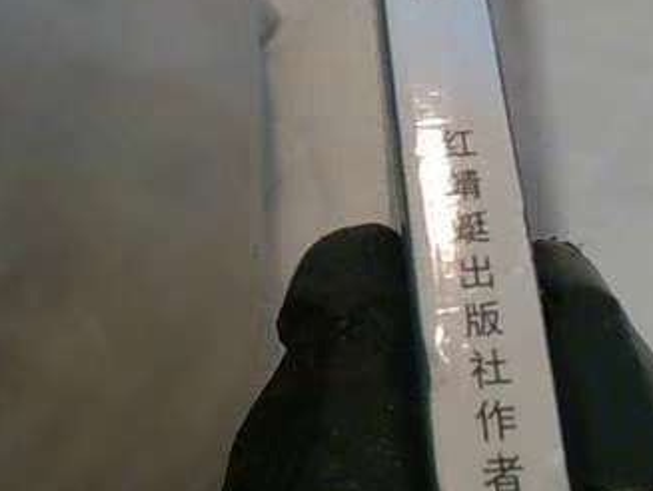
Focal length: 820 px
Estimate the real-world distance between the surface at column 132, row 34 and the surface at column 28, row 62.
46 mm

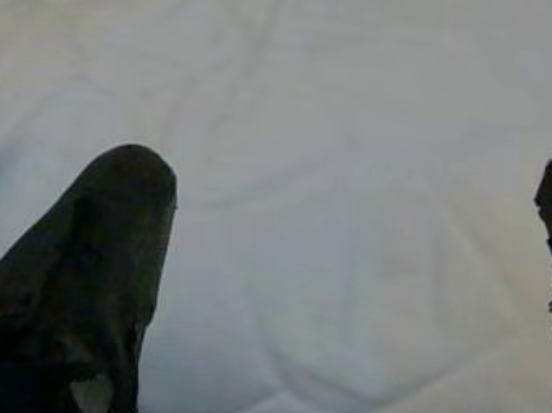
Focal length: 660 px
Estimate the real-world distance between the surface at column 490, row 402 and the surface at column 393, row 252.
73 mm

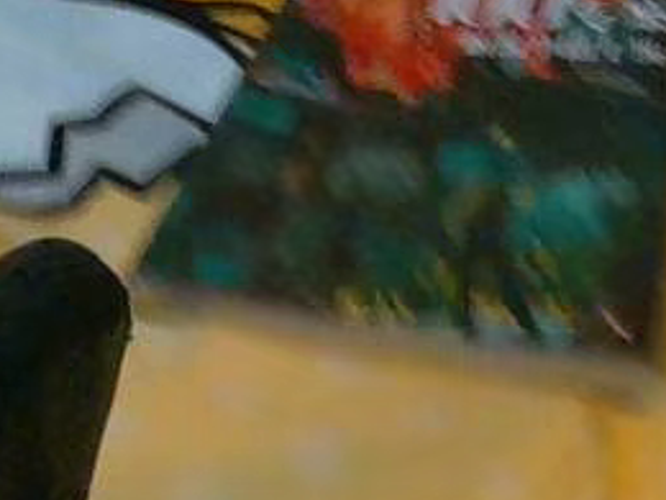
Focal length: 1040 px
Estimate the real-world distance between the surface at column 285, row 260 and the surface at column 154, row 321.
36 mm

